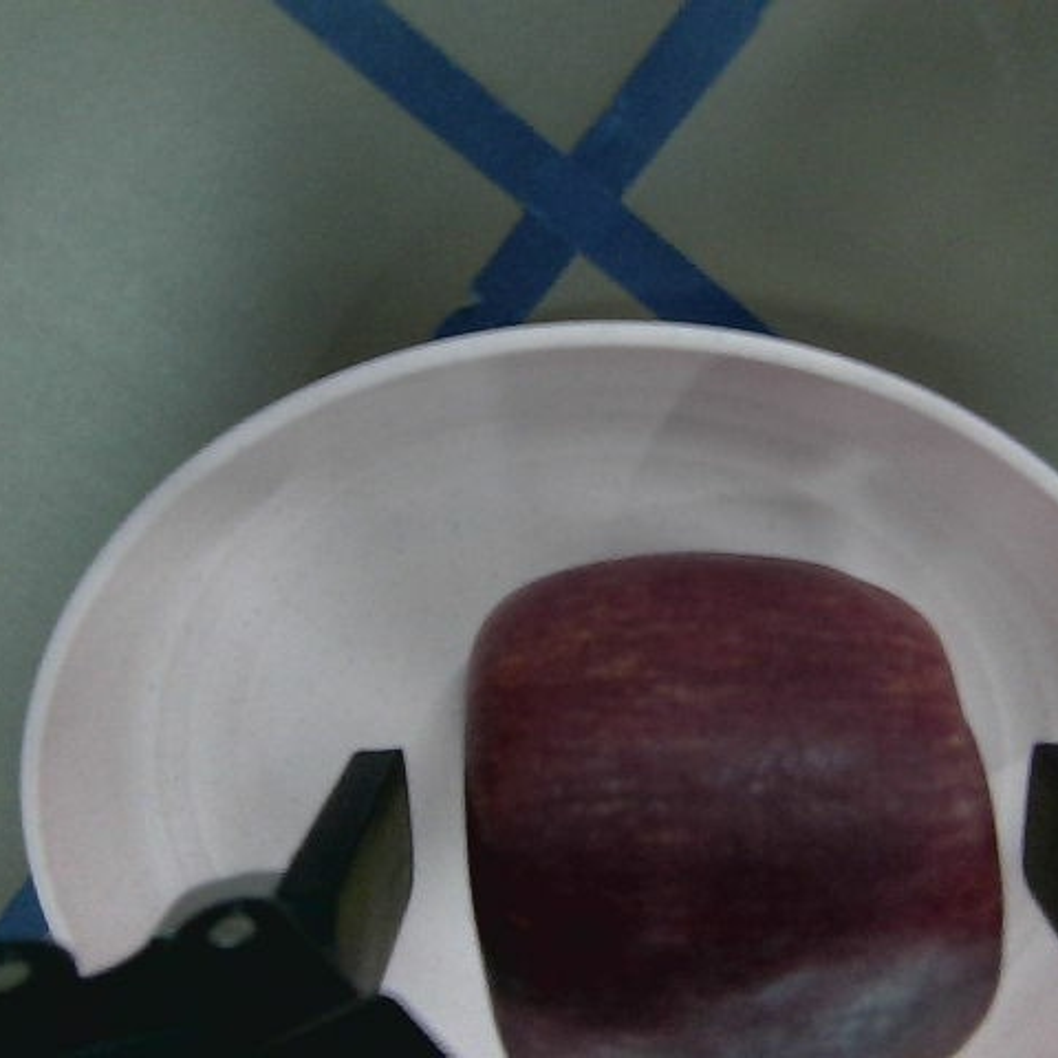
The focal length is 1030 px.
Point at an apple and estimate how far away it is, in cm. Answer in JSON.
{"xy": [732, 814], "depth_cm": 11.6}
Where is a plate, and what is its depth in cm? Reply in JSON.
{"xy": [276, 622], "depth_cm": 17.7}
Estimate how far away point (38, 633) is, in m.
0.19
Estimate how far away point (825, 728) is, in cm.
11.9
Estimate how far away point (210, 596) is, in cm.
17.1
